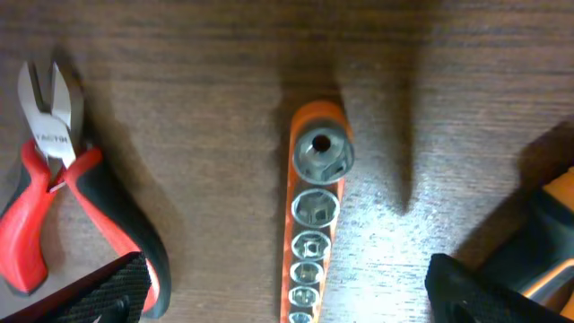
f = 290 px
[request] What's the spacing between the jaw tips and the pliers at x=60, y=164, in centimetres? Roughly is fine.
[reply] about 8 centimetres
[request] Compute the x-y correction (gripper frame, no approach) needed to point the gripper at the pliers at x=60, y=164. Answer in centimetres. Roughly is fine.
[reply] left: 7 centimetres; up: 3 centimetres
